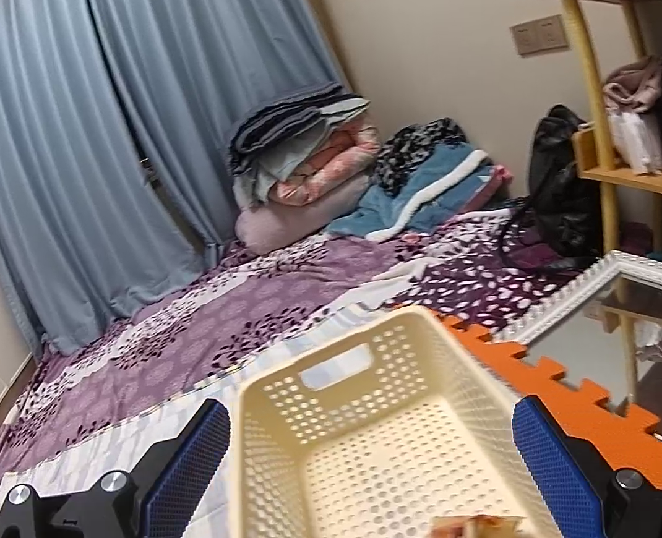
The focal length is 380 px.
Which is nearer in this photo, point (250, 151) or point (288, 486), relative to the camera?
point (288, 486)

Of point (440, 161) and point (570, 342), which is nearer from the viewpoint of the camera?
point (570, 342)

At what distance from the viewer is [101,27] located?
1180 mm

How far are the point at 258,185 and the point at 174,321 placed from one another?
1.850ft

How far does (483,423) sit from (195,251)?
59.28 inches

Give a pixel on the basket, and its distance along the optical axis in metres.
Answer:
[274, 444], 0.334 metres

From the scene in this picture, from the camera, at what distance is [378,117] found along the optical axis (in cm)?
164.4

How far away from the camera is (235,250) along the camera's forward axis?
167.6 cm

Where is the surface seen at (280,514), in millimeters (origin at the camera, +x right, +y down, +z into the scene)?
(-44, 186, 247)

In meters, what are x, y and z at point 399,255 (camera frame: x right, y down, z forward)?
(0.180, -0.036, 0.989)

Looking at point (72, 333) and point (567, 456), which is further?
point (72, 333)

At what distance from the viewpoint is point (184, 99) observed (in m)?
1.464

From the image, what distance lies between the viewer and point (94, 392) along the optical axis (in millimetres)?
962

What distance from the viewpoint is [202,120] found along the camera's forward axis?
5.085 ft

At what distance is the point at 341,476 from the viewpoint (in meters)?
0.322

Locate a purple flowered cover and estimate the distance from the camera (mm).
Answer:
(249, 308), 1075 mm

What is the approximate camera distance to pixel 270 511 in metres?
0.239

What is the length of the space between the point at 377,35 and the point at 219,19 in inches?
29.92

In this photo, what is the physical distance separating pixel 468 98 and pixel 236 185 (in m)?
1.025

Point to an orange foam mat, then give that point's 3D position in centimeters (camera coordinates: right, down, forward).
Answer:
(589, 414), at (22.6, 12.6, 26.0)
